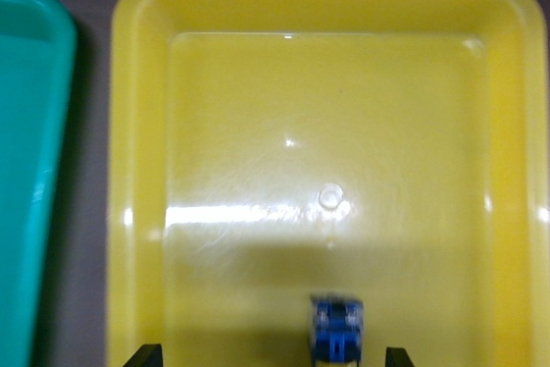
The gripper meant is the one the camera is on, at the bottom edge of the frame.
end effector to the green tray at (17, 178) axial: 9.0 cm.
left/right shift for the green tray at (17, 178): Left by 17.3 cm.
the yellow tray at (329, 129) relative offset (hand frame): Right by 3.0 cm, up by 10.9 cm and forward by 10.4 cm.
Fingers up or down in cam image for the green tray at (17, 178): Up.
